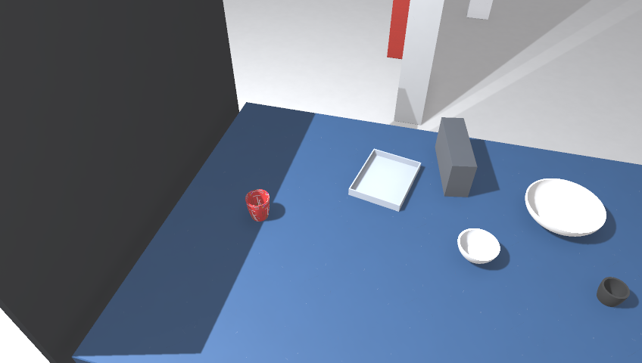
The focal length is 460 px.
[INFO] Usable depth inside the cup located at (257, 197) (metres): 0.056
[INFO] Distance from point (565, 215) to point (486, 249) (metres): 0.243
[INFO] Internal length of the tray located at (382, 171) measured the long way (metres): 0.165
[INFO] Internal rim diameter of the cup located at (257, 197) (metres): 0.051
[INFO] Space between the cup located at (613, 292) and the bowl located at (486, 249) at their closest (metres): 0.196
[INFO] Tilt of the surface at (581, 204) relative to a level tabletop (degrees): 41
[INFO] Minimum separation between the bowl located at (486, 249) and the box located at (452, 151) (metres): 0.135
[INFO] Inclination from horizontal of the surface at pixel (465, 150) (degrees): 0
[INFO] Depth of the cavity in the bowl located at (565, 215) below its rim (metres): 0.044
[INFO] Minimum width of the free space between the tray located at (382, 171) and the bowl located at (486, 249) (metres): 0.155
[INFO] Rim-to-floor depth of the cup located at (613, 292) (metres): 0.034
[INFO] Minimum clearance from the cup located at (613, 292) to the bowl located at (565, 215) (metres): 0.106
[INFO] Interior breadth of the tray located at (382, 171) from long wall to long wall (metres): 0.125
